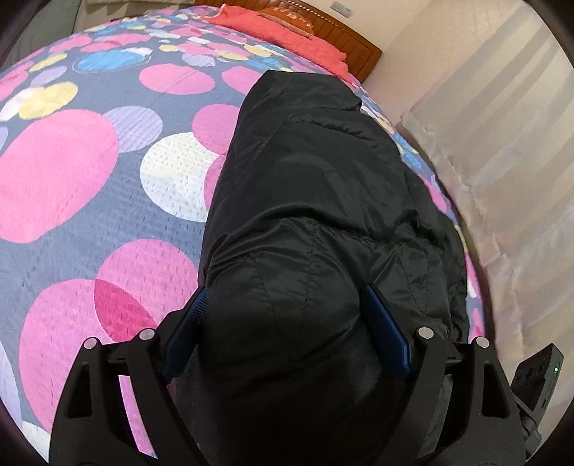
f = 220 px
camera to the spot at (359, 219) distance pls 0.119 m.
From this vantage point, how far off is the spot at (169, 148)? 0.190 m.
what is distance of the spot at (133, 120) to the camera 0.179 m.
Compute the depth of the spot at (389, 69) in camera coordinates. 1.097 m.
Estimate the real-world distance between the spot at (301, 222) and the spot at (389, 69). 1.647 m.
